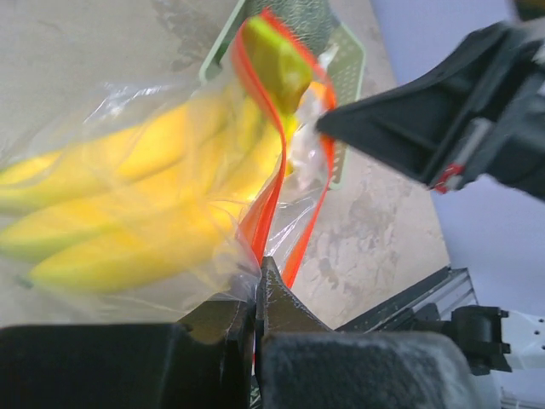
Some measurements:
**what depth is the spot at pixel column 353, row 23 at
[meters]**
0.716

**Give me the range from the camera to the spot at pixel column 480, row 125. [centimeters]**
19.1

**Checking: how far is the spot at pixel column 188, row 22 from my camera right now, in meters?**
0.423

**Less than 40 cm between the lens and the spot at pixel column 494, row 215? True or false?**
false

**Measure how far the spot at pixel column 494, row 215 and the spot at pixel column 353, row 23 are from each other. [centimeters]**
51.2

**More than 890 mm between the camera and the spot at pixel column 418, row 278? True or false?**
false

